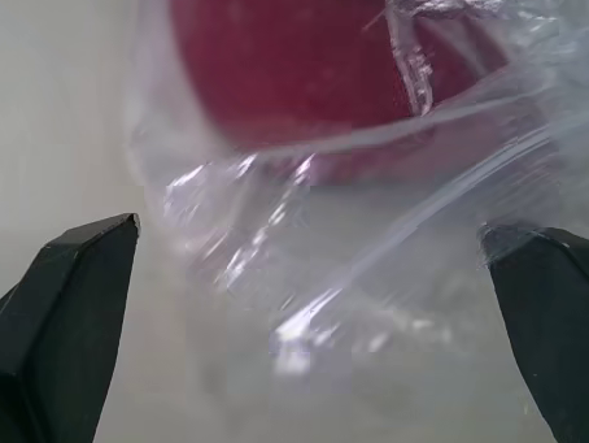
Input: Point (91,398) — depth? [inches] Answer in a sentence.
Output: Point (91,398) has a depth from the camera of 3.0in.
Input: What's the depth to point (51,404)? [inches] Answer in a sentence.
Output: From the viewpoint of this photo, point (51,404) is 2.5in away.
Input: Depth of point (562,342) from the viewer? [inches] Answer in a sentence.
Output: The camera sees point (562,342) at a depth of 3.1in.
Input: Estimate the true distance between point (20,325) and point (562,342). [inches] Answer in a sentence.
Output: Between point (20,325) and point (562,342), the distance is 3.0in.
Input: Camera-to-point (20,325) range? [inches] Answer in a sentence.
Output: The estimated depth of point (20,325) from the camera is 2.5in.
Input: What's the distance between point (64,337) and point (91,398)? [inches] Tell me briefly.
Output: Straight-line distance, point (64,337) to point (91,398): 0.6in.
Input: what is distance of point (64,337) to the camera
[inches] Answer in a sentence.
Output: In this image, the depth of point (64,337) is roughly 2.6in.
